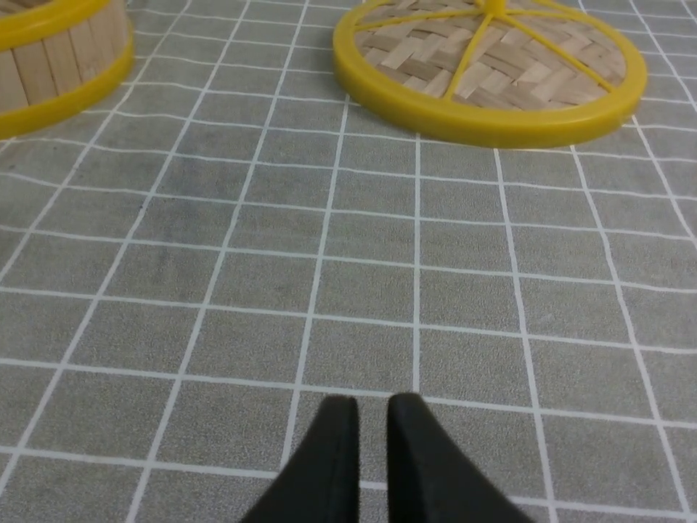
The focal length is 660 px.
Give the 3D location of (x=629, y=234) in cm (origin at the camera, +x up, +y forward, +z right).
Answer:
(1.4, 35.4, 15.0)

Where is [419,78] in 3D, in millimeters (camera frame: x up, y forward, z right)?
(120, 436, 46)

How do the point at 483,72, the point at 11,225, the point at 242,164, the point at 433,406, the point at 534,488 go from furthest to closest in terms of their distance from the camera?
the point at 483,72
the point at 242,164
the point at 11,225
the point at 433,406
the point at 534,488

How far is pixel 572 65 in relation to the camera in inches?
17.80

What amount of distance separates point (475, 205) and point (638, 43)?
0.278 metres

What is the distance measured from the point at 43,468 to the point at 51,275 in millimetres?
106

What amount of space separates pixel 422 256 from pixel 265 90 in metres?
0.196

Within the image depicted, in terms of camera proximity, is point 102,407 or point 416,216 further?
point 416,216

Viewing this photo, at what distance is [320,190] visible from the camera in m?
0.374

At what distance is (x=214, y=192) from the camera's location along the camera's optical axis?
0.369 meters

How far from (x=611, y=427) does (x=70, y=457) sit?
207 millimetres

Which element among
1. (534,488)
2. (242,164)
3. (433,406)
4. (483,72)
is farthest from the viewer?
(483,72)

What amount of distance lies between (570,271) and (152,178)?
0.763ft

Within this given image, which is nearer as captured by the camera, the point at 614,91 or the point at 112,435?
the point at 112,435

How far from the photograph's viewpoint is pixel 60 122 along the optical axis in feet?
1.371

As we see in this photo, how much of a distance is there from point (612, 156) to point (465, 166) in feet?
0.309

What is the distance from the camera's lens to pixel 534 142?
0.413 meters

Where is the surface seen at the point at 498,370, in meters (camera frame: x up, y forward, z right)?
(-0.047, 0.280, 0.064)

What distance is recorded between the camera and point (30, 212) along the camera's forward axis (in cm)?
34.7

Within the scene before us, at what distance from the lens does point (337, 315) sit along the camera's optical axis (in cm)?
30.1

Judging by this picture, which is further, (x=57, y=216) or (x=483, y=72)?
(x=483, y=72)

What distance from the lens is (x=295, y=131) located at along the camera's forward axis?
0.421 metres

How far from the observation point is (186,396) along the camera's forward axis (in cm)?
26.4
